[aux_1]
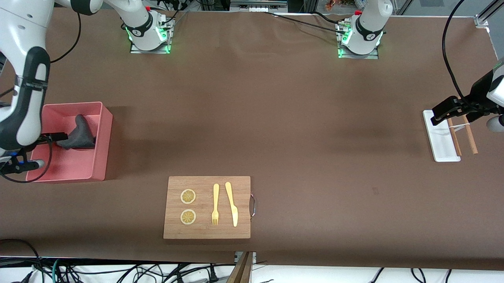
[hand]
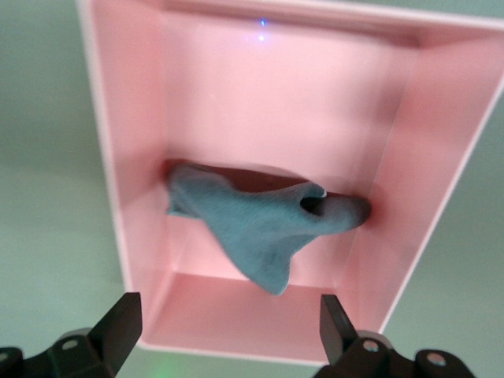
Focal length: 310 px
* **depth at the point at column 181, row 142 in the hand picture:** 30.8 centimeters
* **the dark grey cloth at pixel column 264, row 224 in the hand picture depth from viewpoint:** 28.6 centimeters
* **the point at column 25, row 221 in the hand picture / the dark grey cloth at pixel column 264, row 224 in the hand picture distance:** 29.8 centimeters
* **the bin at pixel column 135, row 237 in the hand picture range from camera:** 26.8 centimeters
